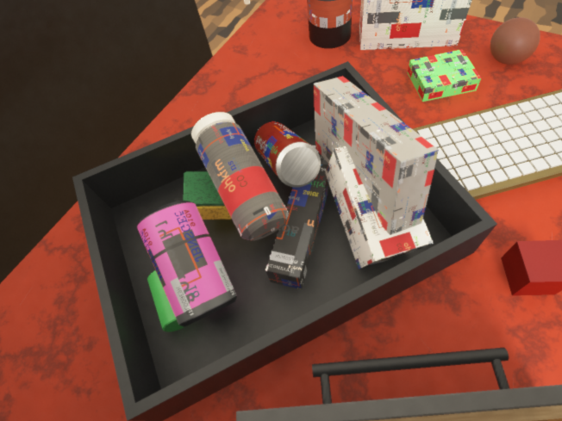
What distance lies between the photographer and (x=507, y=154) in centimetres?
49.0

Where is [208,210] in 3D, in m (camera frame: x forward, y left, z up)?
(0.460, 0.088, 0.000)

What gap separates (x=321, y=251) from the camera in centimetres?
46.8

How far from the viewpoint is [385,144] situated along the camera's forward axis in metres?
0.335

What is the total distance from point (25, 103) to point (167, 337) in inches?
23.40

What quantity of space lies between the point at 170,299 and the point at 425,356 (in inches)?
9.82

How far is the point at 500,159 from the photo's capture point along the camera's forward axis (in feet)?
1.600

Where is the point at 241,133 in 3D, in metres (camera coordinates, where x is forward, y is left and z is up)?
(0.450, 0.046, 0.093)

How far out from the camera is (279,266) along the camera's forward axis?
0.421 metres

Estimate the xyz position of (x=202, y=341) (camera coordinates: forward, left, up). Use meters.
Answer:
(0.431, 0.088, -0.149)

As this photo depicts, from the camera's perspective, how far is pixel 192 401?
390 mm

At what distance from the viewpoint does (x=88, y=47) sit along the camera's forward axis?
0.810 m

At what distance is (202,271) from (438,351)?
26.3 centimetres

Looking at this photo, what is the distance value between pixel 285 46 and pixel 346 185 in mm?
394

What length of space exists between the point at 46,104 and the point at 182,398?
2.276ft

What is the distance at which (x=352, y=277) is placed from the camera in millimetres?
447

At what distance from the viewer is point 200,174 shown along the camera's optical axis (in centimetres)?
49.0
